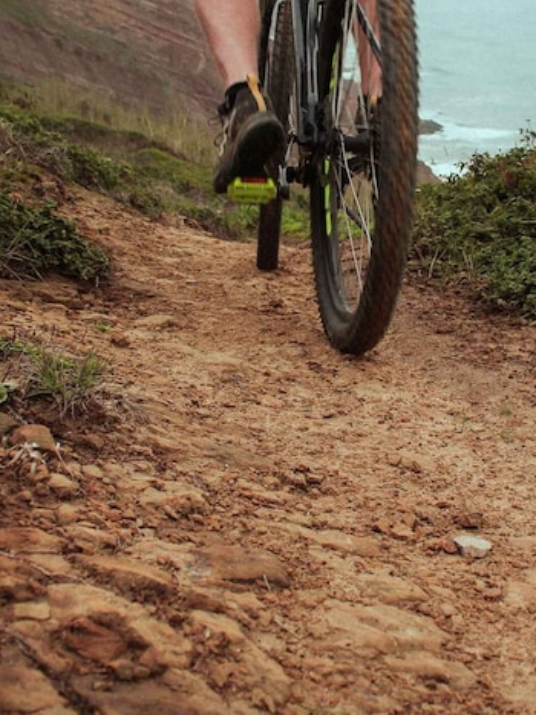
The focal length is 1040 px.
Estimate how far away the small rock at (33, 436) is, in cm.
202.0
